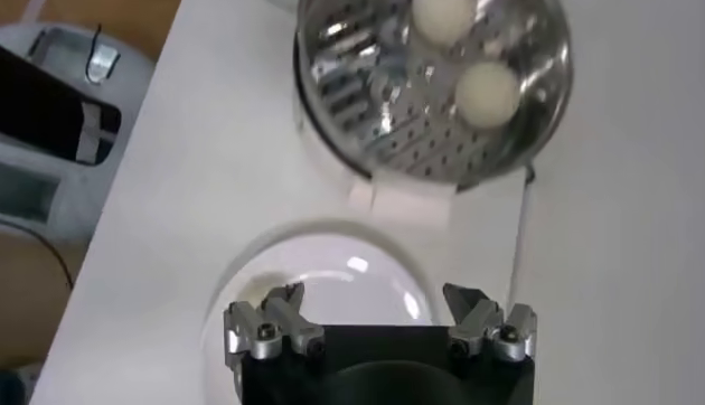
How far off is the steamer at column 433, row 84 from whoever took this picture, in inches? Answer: 17.1 in
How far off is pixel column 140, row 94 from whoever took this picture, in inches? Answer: 40.1 in
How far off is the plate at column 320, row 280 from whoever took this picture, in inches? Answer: 20.1 in
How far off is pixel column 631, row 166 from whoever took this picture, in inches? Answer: 25.6 in
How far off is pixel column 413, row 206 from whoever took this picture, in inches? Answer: 14.1 in
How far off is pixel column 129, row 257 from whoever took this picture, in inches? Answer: 18.8 in
